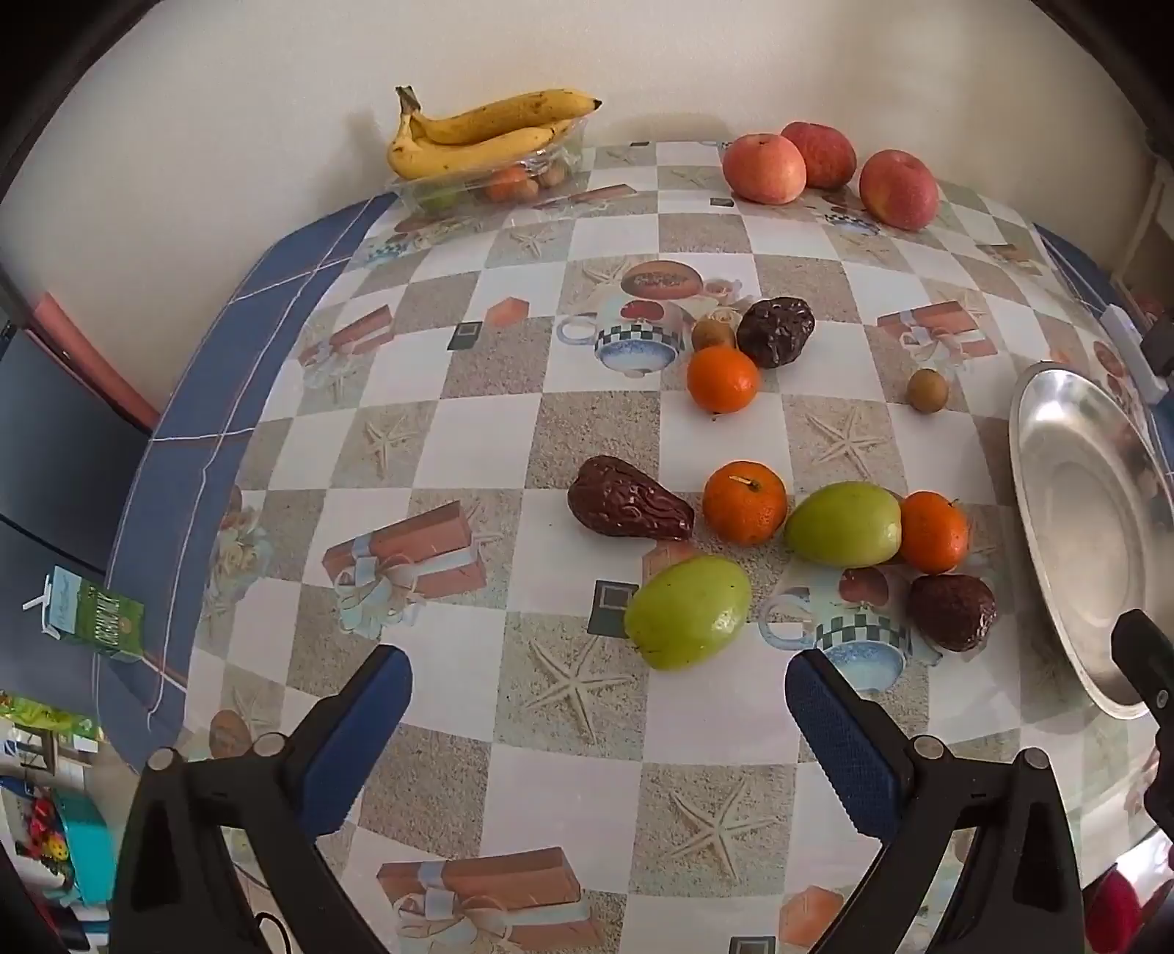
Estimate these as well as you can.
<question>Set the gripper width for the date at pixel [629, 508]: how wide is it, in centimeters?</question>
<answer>2.9</answer>
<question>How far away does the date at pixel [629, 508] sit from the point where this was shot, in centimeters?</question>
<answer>18.1</answer>
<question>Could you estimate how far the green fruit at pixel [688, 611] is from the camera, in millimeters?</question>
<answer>151</answer>
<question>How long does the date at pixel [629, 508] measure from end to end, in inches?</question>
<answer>2.1</answer>
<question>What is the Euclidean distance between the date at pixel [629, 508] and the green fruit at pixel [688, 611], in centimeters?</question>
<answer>5.1</answer>
